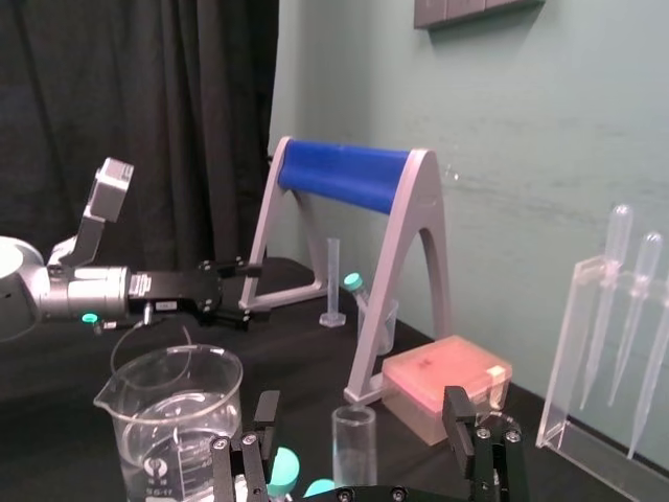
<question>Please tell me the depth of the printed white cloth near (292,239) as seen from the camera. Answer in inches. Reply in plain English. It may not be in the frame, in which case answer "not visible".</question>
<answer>not visible</answer>
